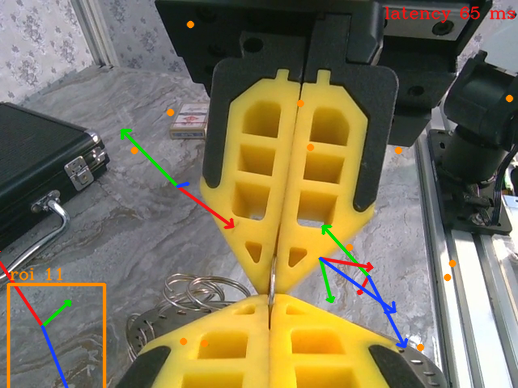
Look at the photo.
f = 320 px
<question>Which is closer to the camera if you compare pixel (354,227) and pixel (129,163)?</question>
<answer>Pixel (354,227).</answer>
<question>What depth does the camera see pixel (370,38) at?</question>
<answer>88 millimetres.</answer>
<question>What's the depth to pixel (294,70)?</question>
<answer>91 millimetres.</answer>
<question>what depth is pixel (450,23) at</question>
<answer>97 millimetres.</answer>
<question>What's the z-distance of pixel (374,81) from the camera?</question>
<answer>87 millimetres.</answer>
